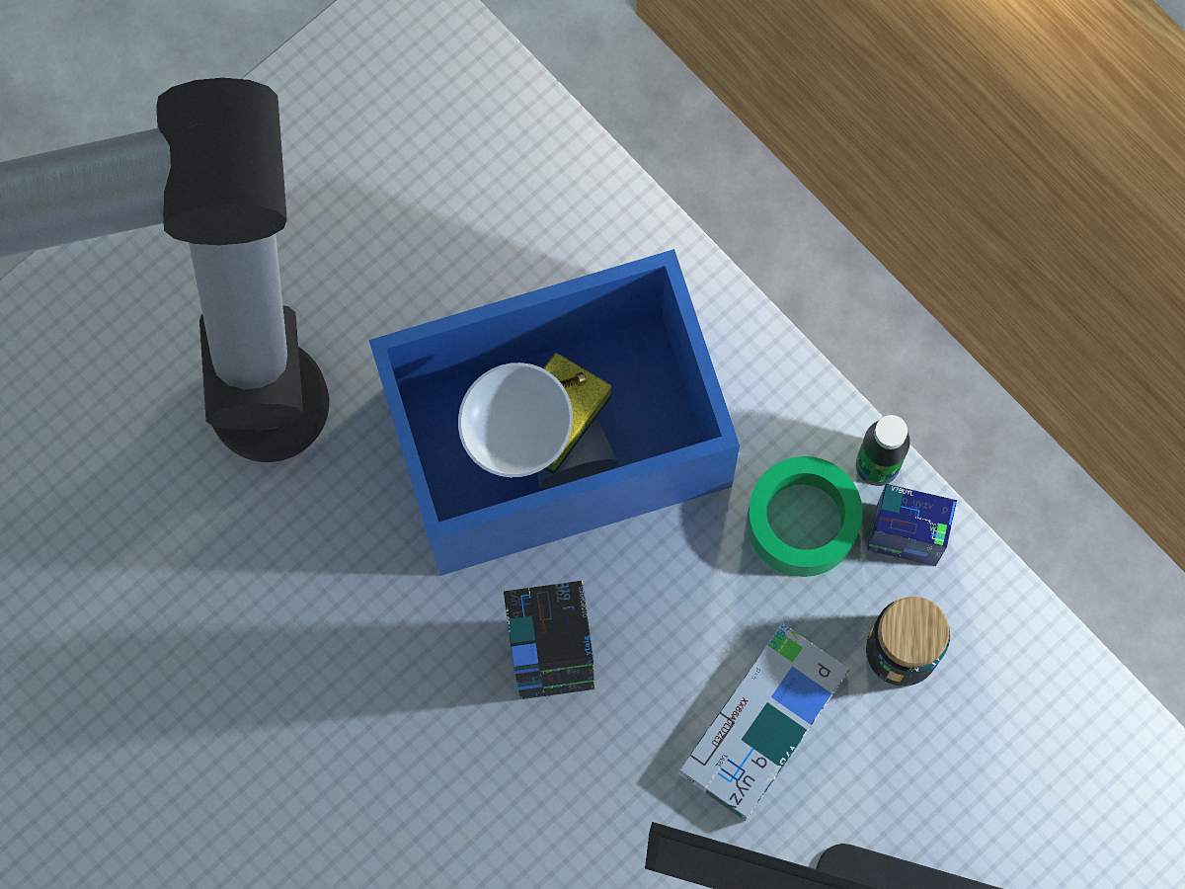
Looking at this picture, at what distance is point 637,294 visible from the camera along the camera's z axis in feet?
8.499

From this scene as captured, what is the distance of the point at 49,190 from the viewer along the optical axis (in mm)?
1989

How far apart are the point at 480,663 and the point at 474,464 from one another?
0.650ft

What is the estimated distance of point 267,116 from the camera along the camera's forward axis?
1993 millimetres

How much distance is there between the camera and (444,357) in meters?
2.593

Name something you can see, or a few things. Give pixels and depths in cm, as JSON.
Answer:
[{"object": "box", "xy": [550, 639], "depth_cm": 241.7}]

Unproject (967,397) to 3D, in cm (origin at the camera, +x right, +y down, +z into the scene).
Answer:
(48.1, -6.0, 344.6)

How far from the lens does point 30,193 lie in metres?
1.991

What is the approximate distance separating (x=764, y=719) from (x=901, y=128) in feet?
2.711

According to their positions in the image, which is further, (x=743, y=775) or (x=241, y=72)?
(x=241, y=72)

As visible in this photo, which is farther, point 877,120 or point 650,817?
point 877,120

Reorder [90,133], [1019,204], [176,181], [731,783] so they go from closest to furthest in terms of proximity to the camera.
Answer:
[176,181] < [731,783] < [1019,204] < [90,133]

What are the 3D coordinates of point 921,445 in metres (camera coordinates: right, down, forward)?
(0.421, 0.002, 3.431)

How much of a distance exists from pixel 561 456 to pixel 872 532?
31.3 centimetres

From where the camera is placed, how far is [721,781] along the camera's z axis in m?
2.550

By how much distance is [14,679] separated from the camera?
102.71 inches

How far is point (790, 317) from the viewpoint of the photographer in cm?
347.3

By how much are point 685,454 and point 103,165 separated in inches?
27.68
